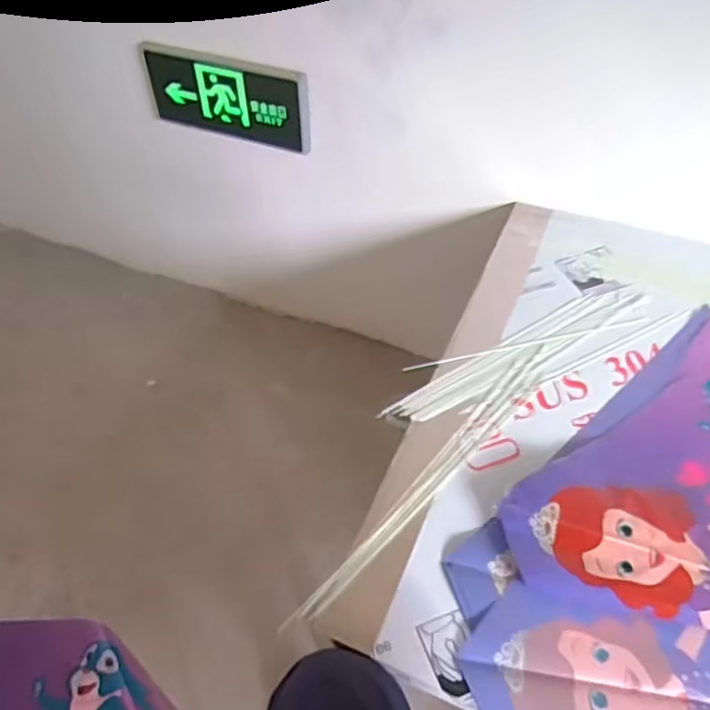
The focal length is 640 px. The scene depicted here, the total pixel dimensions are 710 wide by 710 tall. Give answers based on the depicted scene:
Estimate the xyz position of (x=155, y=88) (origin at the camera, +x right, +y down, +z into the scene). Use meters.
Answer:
(-0.409, -0.549, 1.322)

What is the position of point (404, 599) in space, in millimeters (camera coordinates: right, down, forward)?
(51, 252, 661)

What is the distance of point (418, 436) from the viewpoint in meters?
0.805

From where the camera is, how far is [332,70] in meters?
1.136

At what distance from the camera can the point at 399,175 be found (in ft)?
3.971

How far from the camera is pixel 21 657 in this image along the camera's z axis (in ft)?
2.130

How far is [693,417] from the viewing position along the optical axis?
798mm

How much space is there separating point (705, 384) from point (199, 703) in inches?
35.51

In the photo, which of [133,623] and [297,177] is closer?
[133,623]

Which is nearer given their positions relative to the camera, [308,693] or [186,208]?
[308,693]

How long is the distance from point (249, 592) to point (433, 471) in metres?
0.615

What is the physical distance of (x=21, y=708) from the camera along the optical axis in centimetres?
62.5

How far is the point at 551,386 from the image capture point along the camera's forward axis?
0.844 meters

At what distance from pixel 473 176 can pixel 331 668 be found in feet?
2.912

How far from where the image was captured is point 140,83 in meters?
1.391

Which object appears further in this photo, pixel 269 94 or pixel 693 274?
pixel 269 94

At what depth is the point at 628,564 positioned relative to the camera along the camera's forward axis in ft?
2.118

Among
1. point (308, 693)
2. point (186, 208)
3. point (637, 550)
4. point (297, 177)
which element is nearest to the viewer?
point (308, 693)

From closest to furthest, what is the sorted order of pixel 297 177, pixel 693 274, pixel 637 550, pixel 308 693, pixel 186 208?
pixel 308 693 → pixel 637 550 → pixel 693 274 → pixel 297 177 → pixel 186 208

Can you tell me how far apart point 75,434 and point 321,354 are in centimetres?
58.8

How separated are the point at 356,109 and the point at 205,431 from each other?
0.773m

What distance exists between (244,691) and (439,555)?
1.880 ft

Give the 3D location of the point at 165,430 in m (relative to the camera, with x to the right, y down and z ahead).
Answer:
(-0.435, 0.173, 1.473)
